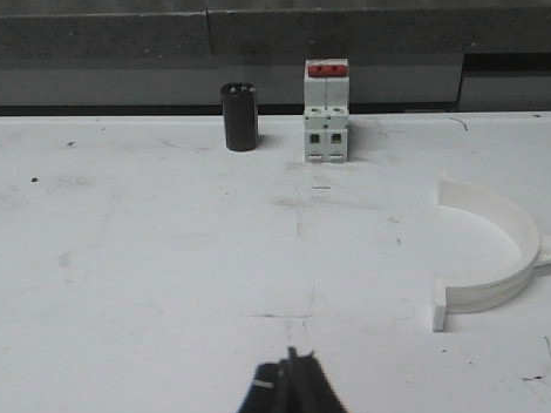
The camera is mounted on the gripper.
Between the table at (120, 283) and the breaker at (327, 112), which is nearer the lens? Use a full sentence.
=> Between the breaker at (327, 112) and the table at (120, 283), the one more in the foreground is the table.
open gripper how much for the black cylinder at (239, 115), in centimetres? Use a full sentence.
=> The width across the black cylinder at (239, 115) works out to 2.8 cm.
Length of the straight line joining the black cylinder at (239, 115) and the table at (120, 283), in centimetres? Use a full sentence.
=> The distance from the black cylinder at (239, 115) to the table at (120, 283) is 18.7 cm.
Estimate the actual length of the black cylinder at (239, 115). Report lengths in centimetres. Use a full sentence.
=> The longest measurement of the black cylinder at (239, 115) is around 5.7 cm.
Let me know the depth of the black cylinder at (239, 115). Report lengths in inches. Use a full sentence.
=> The distance from the camera to the black cylinder at (239, 115) is 18.9 in.
